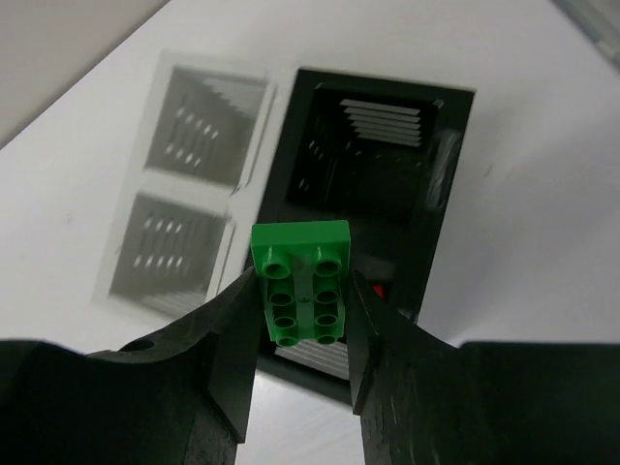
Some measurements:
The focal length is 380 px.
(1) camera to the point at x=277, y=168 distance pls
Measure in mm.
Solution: 235
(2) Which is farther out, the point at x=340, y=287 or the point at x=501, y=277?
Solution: point at x=501, y=277
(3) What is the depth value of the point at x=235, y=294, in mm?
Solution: 113
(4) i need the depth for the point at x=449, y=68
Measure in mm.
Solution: 341
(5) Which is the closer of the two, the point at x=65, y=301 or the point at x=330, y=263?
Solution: point at x=330, y=263
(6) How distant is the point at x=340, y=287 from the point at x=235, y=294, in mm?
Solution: 40
